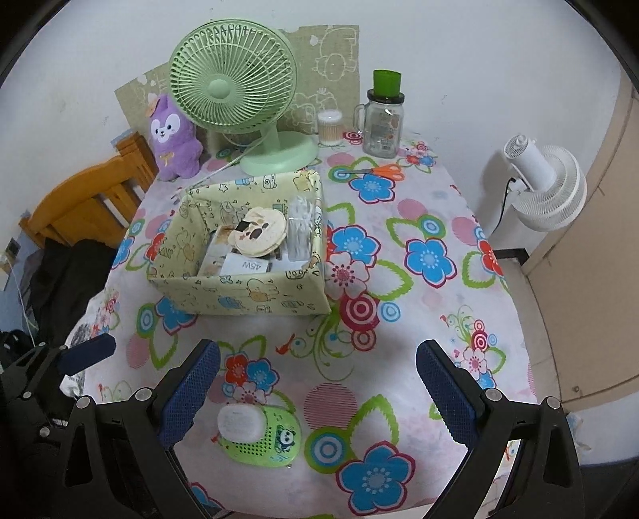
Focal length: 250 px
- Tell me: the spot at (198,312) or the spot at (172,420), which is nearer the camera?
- the spot at (172,420)
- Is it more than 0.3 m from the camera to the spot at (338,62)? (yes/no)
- yes
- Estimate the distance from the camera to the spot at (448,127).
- 0.522 m
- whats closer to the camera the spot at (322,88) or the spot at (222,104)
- the spot at (222,104)
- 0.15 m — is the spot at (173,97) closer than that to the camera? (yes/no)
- no
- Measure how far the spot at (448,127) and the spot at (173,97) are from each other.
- 0.659 m
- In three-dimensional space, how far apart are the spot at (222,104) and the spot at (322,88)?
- 0.279 m
